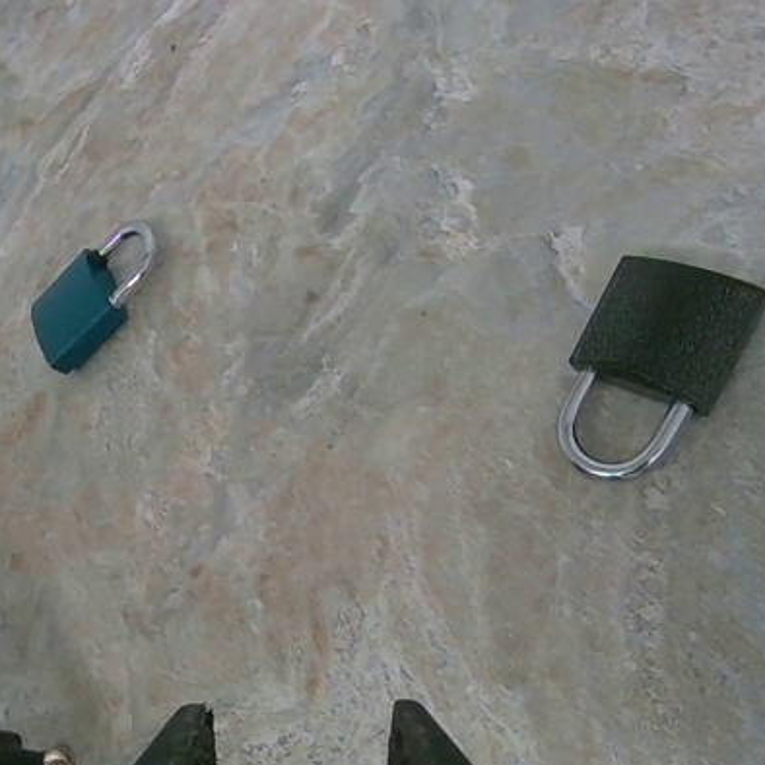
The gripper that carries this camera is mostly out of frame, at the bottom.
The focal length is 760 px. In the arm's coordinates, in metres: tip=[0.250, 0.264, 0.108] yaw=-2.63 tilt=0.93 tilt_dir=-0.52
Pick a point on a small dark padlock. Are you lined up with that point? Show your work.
Small dark padlock: at (670, 325)
Where the gripper would land, going straight down: (545, 726)
Error right in the image ~ 0.040 m
Error up in the image ~ 0.083 m
Image right, in the arm's axes = (cos(yaw), sin(yaw)) = (cos(-2.63), sin(-2.63)) = (-0.872, -0.490)
Image up, in the arm's axes = (-sin(yaw), cos(yaw)) = (0.490, -0.872)
Move = error right * image right + error up * image up = 0.040 * (-0.872, -0.490) + 0.083 * (0.490, -0.872) = (0.006, -0.092) m
Target = tip + move = (0.250, 0.264) + (0.006, -0.092) = (0.256, 0.172) m
Length of the move = sqrt(0.006**2 + (-0.092)**2) = 0.092 m
Lined up (within 0.02 m)? 0.092 >= 0.02, so no
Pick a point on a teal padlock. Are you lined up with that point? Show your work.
Teal padlock: at (78, 311)
Where the gripper would land, going straight down: (545, 726)
Error right in the image ~ -0.155 m
Error up in the image ~ 0.147 m
Image right, in the arm's axes = (cos(yaw), sin(yaw)) = (cos(-2.63), sin(-2.63)) = (-0.872, -0.490)
Image up, in the arm's axes = (-sin(yaw), cos(yaw)) = (0.490, -0.872)
Move = error right * image right + error up * image up = -0.155 * (-0.872, -0.490) + 0.147 * (0.490, -0.872) = (0.207, -0.052) m
Target = tip + move = (0.250, 0.264) + (0.207, -0.052) = (0.457, 0.212) m
Length of the move = sqrt(0.207**2 + (-0.052)**2) = 0.213 m
Lined up (within 0.02 m)? 0.213 >= 0.02, so no
